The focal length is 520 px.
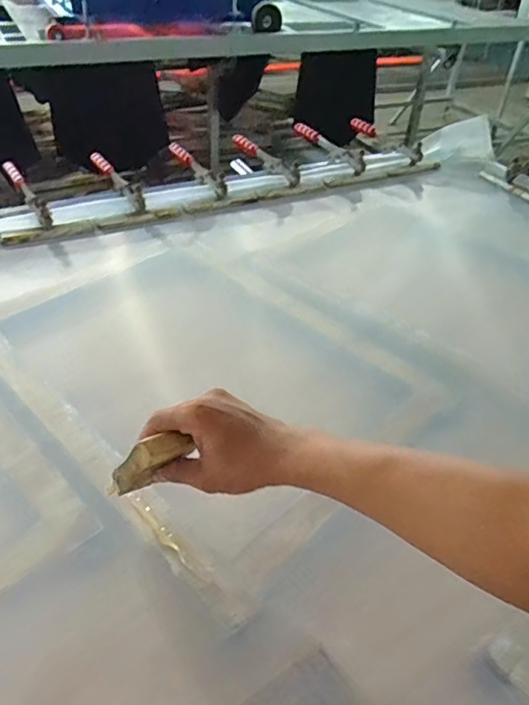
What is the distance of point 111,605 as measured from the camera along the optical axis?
431mm

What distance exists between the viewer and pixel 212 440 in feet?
1.31

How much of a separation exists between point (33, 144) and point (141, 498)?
188.0 cm

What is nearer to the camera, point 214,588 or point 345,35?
point 214,588

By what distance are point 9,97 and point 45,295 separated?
1.45 m

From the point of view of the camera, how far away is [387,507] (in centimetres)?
34.2

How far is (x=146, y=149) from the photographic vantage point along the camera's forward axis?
6.813 feet

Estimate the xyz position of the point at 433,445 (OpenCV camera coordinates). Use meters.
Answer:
(0.205, 0.113, 0.627)

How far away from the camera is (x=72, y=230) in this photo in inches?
35.82

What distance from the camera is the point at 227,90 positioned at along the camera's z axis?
216.9 centimetres

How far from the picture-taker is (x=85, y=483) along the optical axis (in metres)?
0.52

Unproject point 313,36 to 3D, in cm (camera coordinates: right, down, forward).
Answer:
(20.4, -132.8, 216.8)

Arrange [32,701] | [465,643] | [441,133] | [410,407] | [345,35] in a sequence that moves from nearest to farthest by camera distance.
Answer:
[32,701], [465,643], [410,407], [441,133], [345,35]

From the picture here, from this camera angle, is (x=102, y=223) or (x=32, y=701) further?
(x=102, y=223)

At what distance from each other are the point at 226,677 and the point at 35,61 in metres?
2.01

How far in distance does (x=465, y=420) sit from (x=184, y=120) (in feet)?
6.60

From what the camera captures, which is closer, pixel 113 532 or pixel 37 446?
pixel 113 532

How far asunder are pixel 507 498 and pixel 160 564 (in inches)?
11.85

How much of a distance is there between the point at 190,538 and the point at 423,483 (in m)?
0.25

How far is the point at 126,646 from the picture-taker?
409mm

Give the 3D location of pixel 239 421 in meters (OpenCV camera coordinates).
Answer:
(-0.019, 0.053, 0.396)

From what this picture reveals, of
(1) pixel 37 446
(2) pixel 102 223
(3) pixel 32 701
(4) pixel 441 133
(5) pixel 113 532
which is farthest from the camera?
(4) pixel 441 133

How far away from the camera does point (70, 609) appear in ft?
1.40
